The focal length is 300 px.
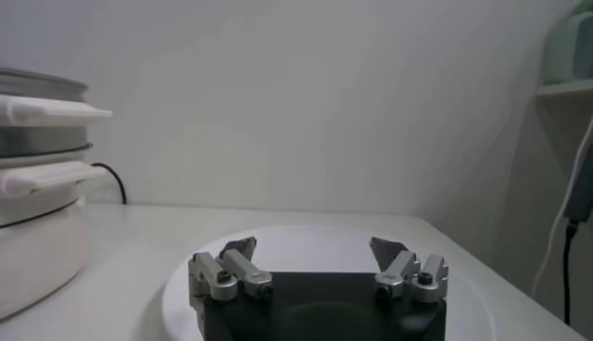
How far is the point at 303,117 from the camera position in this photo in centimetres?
63.5

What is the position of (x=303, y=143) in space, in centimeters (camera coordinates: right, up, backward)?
(0.7, 6.1, -64.6)

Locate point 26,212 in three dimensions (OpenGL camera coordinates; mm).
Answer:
(-255, -38, -281)

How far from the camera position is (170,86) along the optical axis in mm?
613

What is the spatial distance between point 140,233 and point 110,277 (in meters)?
0.145

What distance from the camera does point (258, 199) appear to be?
0.665m

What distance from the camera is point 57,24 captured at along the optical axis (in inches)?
23.22

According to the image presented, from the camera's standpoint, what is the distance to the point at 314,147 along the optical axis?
649mm

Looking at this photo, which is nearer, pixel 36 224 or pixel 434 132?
pixel 36 224

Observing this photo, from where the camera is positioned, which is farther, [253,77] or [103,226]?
[253,77]

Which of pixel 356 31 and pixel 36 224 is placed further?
pixel 356 31

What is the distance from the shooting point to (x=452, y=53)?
624 mm

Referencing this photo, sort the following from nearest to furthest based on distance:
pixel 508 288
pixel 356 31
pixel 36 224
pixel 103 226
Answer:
pixel 36 224, pixel 508 288, pixel 103 226, pixel 356 31

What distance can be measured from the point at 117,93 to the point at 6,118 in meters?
0.407

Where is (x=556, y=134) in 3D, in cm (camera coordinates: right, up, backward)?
(57.2, 8.2, -67.1)

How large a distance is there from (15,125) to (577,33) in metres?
0.869

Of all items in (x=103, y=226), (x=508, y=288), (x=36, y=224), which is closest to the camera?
(x=36, y=224)

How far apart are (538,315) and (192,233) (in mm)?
485

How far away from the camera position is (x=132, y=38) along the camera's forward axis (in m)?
0.597

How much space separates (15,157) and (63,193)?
0.069 m

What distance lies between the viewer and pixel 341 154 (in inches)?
25.76

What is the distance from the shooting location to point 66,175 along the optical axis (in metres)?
0.287

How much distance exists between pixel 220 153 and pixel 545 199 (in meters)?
0.748
